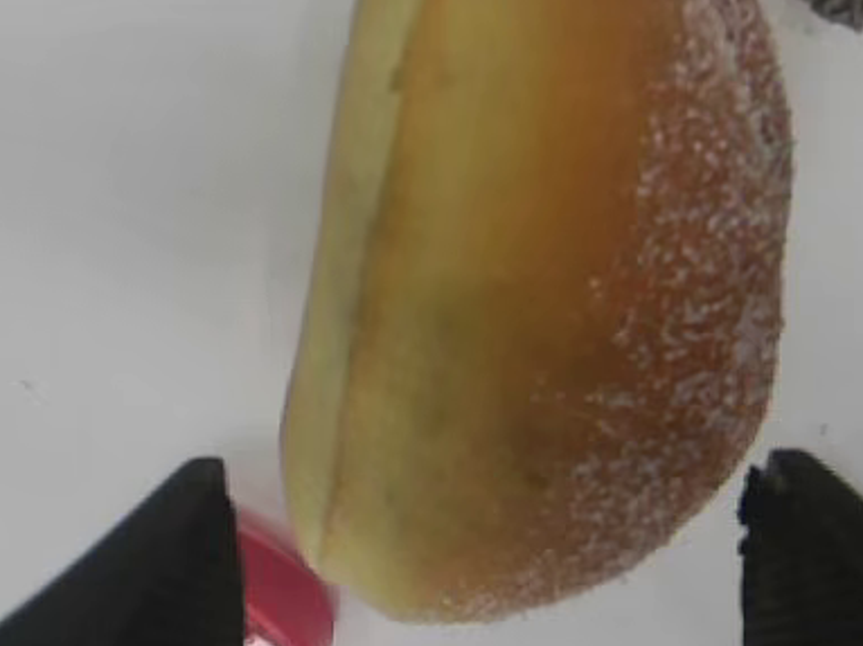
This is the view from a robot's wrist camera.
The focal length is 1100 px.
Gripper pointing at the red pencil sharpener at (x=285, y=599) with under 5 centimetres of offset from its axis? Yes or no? No.
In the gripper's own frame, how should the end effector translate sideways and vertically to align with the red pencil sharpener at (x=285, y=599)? 3.5 centimetres to the left; 6.6 centimetres down.
